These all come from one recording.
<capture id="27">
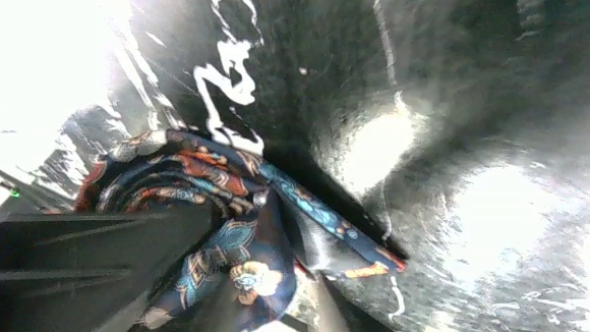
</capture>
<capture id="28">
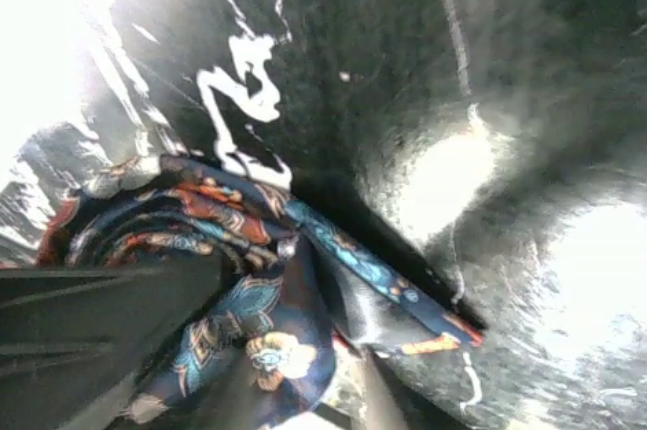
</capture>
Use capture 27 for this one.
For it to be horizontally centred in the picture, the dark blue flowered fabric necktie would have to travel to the right.
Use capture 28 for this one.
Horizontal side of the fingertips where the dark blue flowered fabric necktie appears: left
